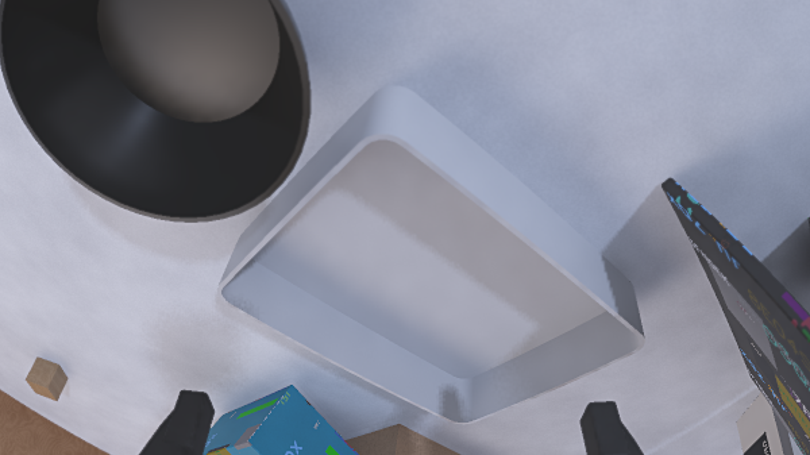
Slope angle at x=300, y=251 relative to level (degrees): 0 degrees
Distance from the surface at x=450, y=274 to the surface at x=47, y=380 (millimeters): 269 mm
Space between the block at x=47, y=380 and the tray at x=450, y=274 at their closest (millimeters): 204 mm
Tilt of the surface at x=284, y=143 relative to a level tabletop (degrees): 67 degrees
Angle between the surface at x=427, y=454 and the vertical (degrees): 0 degrees
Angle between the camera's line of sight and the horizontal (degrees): 46 degrees
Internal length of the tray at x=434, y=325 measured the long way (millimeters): 115 mm
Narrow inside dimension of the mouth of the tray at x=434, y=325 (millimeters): 88 mm
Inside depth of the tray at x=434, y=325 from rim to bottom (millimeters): 22 mm
